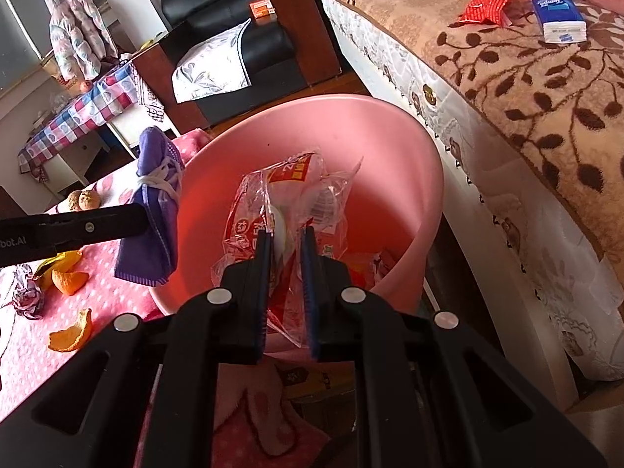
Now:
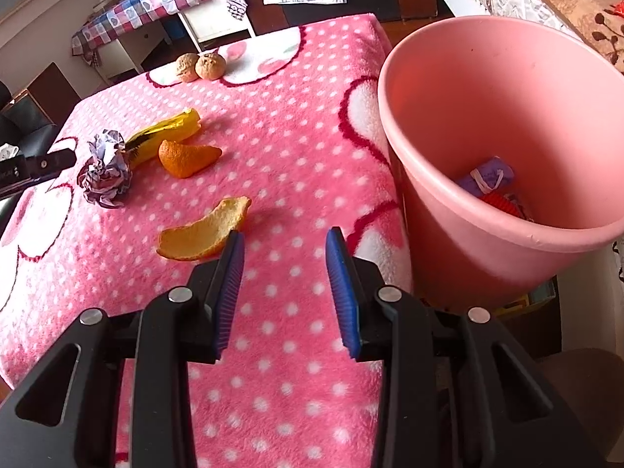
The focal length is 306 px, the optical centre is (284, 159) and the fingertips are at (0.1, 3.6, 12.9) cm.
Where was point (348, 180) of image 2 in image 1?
[141, 293]
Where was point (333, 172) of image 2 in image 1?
[136, 287]
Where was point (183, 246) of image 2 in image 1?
[65, 343]
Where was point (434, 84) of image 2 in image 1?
[234, 189]
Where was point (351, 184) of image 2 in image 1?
[141, 295]
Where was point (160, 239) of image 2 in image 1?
[50, 339]
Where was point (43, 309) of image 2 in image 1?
[4, 392]
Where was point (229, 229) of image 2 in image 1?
[82, 331]
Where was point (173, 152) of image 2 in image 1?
[58, 278]
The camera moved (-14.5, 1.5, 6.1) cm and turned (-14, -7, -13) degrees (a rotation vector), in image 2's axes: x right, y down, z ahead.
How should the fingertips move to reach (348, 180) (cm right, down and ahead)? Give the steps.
Match in image 1: (141, 293)
Lens distortion: too large to triangulate
Estimated depth ~ 18.5 cm
Right of the camera = (x - centre x) * depth / focal length = (348 - 284) * 18.5 / 306 = 3.9 cm
Down from the camera = (y - centre y) * depth / focal length = (180 - 159) * 18.5 / 306 = 1.3 cm
Offset = (right, down, depth) - fingertips = (3.9, 1.3, 18.5) - (0.1, 3.6, 12.9) = (3.8, -2.3, 5.6) cm
Between the fingers? no
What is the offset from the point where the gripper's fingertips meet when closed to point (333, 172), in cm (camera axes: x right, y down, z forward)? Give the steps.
Match in image 1: (136, 287)
Lens distortion: too large to triangulate
Estimated depth ~ 19.5 cm
Right of the camera = (x - centre x) * depth / focal length = (333 - 284) * 19.5 / 306 = 3.1 cm
Down from the camera = (y - centre y) * depth / focal length = (172 - 159) * 19.5 / 306 = 0.8 cm
Offset = (right, down, depth) - fingertips = (3.1, 0.8, 19.5) - (0.1, 3.6, 12.9) = (3.0, -2.8, 6.6) cm
Between the fingers? no
